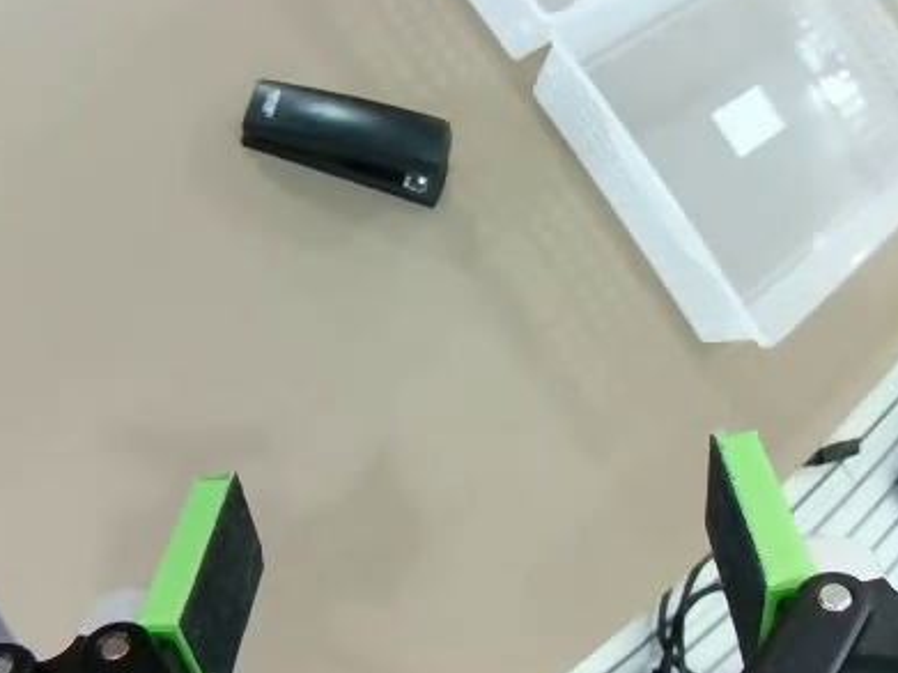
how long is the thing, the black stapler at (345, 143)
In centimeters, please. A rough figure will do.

About 11 cm, I think.

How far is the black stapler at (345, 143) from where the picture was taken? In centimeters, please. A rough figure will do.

The black stapler at (345, 143) sits about 44 cm away.

